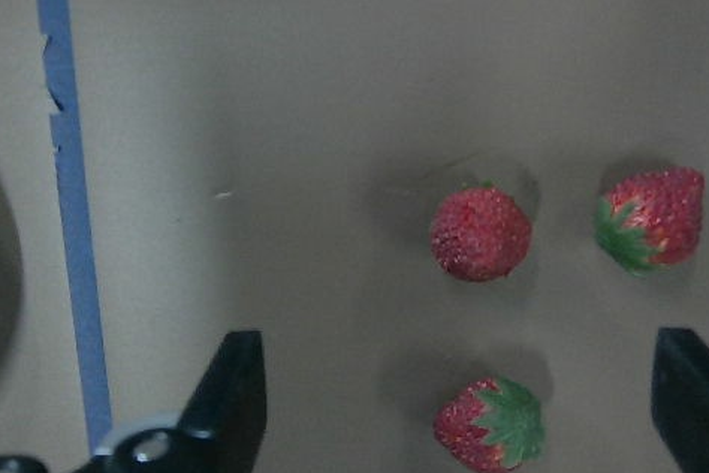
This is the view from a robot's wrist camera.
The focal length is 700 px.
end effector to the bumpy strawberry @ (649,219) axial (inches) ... 2.2
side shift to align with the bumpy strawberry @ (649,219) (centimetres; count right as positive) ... 6.0
